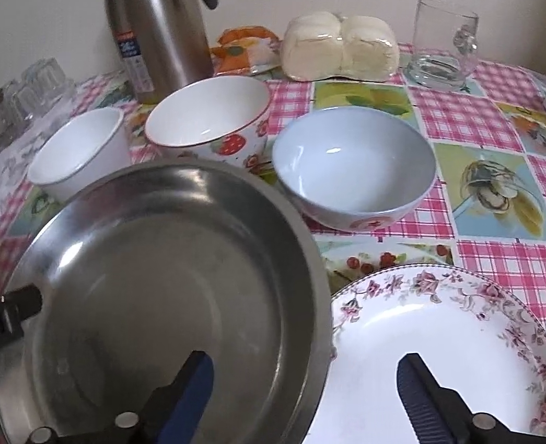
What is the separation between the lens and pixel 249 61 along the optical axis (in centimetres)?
39.5

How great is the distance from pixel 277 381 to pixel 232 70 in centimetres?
38.2

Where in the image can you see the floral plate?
(443,373)

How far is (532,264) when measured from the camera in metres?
0.197

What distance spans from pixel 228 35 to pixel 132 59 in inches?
6.25

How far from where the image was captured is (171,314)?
186 millimetres

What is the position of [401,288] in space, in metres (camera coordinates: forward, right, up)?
(0.184, 0.079, -0.040)

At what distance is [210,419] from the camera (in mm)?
145

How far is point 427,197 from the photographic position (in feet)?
0.824

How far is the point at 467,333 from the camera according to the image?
16.8 centimetres

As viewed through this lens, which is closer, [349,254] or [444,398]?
[444,398]

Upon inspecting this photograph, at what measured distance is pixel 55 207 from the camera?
1.041 feet

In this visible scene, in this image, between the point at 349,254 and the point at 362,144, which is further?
the point at 362,144

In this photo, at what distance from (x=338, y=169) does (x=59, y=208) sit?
0.225 meters

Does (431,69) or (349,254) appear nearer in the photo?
(349,254)

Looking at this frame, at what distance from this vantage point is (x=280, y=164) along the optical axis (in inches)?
8.66

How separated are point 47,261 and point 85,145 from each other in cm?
17.6

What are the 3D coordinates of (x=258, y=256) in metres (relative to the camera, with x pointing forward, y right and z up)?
(0.192, -0.008, -0.021)
